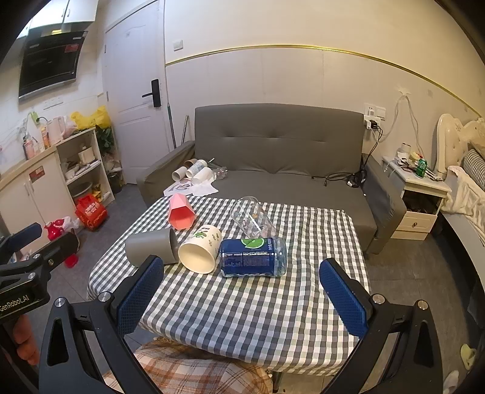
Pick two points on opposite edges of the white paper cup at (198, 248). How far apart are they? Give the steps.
True size ≈ 9.7 cm
Opposite edges: (194, 272), (204, 224)
Size in pixels = sqrt((204 - 194)^2 + (272 - 224)^2) = 49 px
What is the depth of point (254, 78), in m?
1.069
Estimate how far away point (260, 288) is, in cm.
30.3
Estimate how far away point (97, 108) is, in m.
1.492
